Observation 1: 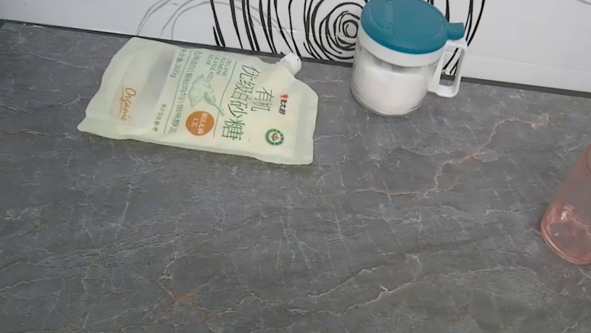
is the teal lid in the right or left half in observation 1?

right

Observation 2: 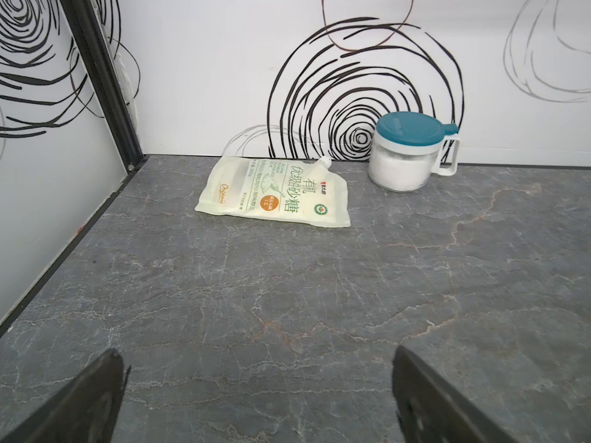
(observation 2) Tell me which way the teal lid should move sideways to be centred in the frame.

left

